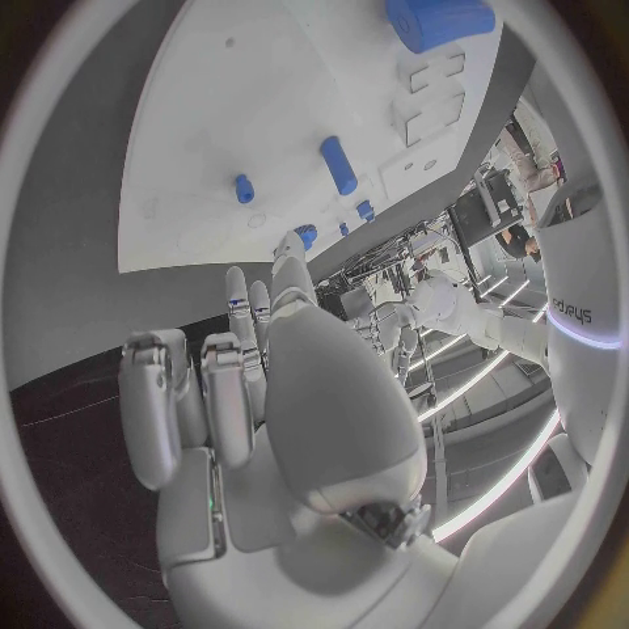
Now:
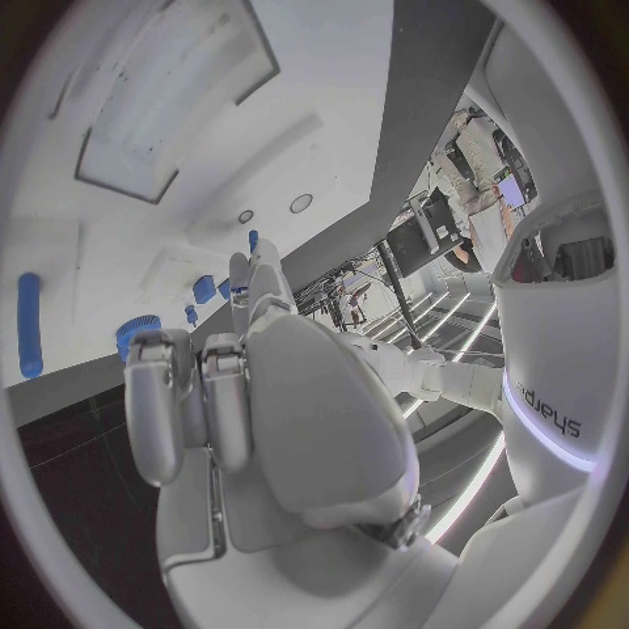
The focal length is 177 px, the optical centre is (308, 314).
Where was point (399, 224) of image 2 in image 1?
[461, 195]
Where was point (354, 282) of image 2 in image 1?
[421, 245]
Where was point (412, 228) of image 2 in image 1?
[474, 200]
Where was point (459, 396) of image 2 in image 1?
[514, 345]
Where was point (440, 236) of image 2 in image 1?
[502, 210]
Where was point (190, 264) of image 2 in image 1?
[369, 186]
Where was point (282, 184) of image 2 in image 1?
[428, 152]
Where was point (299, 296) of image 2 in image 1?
[379, 250]
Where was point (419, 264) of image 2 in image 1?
[482, 235]
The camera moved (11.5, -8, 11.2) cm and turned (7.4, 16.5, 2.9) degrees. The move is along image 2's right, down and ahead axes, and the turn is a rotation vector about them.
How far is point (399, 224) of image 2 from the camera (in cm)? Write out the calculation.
Same point in image 1: (461, 195)
Lens distortion: too large to triangulate
Estimated depth ≈ 120.5 cm
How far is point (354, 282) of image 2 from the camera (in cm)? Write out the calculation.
Same point in image 1: (421, 245)
Lens distortion: too large to triangulate
Estimated depth ≈ 95.4 cm
